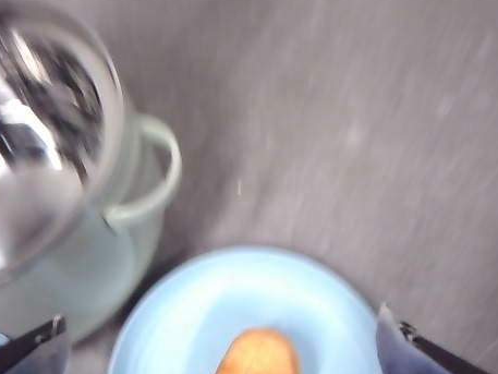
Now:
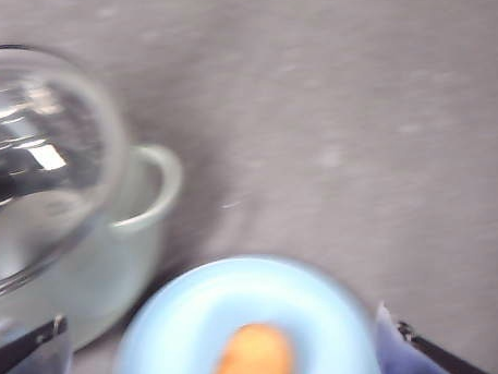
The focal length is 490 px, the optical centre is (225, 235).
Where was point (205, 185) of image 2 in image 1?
[212, 166]
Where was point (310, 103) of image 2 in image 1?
[329, 77]
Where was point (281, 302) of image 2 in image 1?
[292, 299]
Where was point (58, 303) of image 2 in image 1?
[47, 296]
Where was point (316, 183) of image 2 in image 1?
[334, 168]
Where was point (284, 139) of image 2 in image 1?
[300, 117]
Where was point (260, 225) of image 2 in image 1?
[271, 212]
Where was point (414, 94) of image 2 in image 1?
[445, 71]
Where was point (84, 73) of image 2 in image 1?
[80, 35]
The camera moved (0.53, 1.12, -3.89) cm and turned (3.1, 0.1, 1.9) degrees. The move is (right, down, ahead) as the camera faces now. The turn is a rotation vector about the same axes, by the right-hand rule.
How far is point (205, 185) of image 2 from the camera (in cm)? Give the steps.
Match in image 1: (212, 166)
Lens distortion: small
Corrected for the turn = (212, 166) rotated by (-3.1, -0.1, -1.9) degrees = (209, 193)
Shift in y = 193 - 185 = 8 px, too small to triangulate
Estimated depth ≈ 49.0 cm
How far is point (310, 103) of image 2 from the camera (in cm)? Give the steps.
Match in image 1: (329, 77)
Lens distortion: small
Corrected for the turn = (329, 77) rotated by (-3.1, -0.1, -1.9) degrees = (322, 103)
Shift in x = 322 - 310 = 12 px
Pixels from centre = 322 - 225 = 97 px
Depth = (focal length · move right - pixels from centre · move ahead) / shift = (490 · 0.53 - 97 · (-3.89)) / 12 = (259.7 - (-377.33)) / 12 = 637.03 / 12 = 53.1 cm
